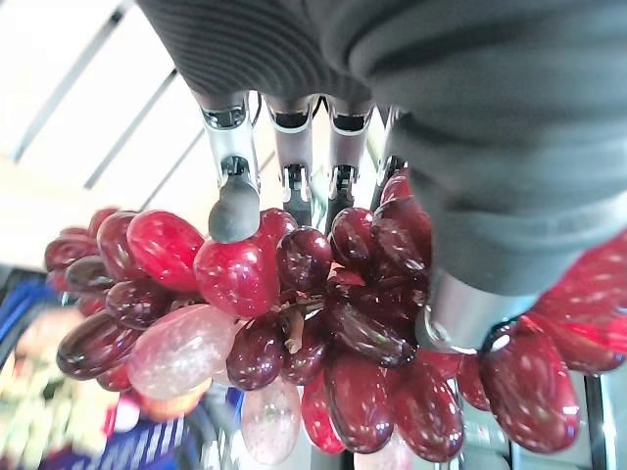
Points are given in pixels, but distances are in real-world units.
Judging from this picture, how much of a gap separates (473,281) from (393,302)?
4.0 cm

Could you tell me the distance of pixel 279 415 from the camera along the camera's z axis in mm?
128

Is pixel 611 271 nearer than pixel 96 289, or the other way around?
pixel 611 271

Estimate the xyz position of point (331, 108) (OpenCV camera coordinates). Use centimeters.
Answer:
(0.5, -6.1, 12.8)

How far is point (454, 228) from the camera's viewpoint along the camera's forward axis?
0.064m

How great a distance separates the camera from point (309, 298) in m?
0.111

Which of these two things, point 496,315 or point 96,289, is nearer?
point 496,315

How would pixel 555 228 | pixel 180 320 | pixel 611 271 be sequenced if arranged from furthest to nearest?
pixel 180 320 → pixel 611 271 → pixel 555 228

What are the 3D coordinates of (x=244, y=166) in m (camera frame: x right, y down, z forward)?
(-0.028, -0.032, 0.113)

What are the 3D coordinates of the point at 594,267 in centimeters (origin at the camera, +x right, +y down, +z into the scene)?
(6.8, 0.4, 7.7)

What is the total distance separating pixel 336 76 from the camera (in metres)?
0.076

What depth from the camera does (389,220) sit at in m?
0.102

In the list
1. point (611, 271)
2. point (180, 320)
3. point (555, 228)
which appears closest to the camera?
point (555, 228)

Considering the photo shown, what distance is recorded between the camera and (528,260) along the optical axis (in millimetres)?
58

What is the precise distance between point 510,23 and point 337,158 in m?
0.117

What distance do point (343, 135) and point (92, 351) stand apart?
5.22 inches

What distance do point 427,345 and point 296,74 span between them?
0.268ft

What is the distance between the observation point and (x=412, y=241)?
96 millimetres

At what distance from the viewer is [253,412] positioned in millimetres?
131

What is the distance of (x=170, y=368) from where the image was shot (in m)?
0.099

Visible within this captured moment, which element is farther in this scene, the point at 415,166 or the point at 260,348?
the point at 260,348

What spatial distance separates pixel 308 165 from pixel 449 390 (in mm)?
118

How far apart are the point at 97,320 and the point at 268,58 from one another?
0.114 metres
